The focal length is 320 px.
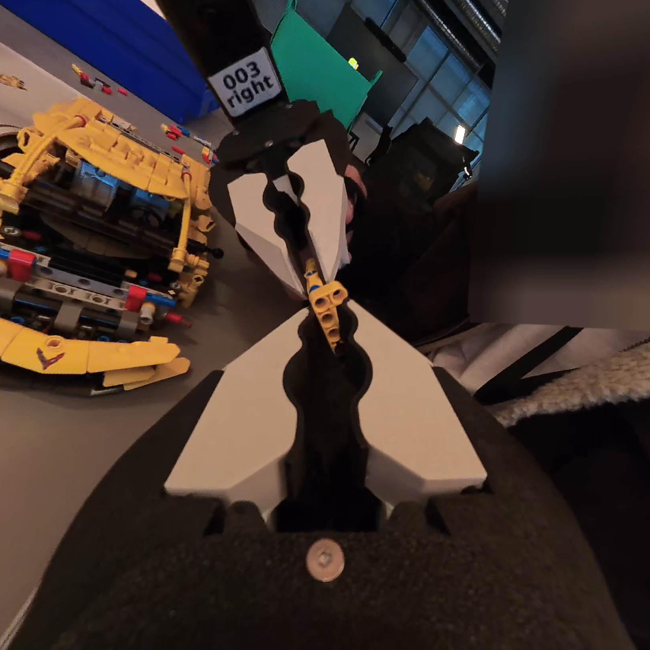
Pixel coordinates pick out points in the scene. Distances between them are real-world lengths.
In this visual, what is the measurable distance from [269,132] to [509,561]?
237 millimetres

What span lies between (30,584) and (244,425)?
0.359 ft

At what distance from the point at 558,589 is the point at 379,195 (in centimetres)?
36.6

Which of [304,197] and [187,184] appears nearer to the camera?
[304,197]

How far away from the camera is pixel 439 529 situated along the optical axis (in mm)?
58

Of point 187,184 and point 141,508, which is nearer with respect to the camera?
point 141,508

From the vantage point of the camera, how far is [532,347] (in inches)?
11.77

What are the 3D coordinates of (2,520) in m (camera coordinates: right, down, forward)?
(-0.116, 0.071, 0.116)

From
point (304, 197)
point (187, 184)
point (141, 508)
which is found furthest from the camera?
point (187, 184)

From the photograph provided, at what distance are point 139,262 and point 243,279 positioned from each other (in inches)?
4.48

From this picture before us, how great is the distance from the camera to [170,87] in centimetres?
46.3

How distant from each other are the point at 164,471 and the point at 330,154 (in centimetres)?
17.6

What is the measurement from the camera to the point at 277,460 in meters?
0.067

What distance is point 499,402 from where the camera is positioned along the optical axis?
28.4 centimetres

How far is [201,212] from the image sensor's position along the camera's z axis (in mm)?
272

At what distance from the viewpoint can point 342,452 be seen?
202 millimetres

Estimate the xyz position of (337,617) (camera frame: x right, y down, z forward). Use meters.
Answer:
(0.002, 0.040, 0.042)

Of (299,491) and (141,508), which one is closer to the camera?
(141,508)

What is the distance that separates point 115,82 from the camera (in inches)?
18.11

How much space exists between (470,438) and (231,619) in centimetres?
5.7

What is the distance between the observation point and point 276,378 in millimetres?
91

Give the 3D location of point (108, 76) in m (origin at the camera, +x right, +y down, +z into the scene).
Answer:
(-0.293, -0.336, 0.458)

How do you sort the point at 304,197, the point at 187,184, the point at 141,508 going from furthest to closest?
1. the point at 187,184
2. the point at 304,197
3. the point at 141,508
